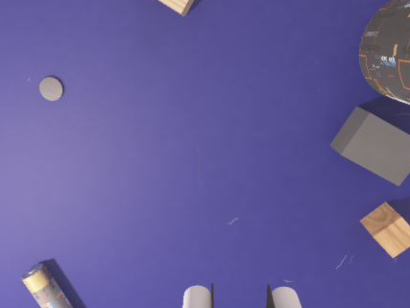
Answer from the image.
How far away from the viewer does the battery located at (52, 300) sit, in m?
0.312 m
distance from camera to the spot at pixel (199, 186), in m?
0.297 m
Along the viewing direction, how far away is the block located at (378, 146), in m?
0.260 m
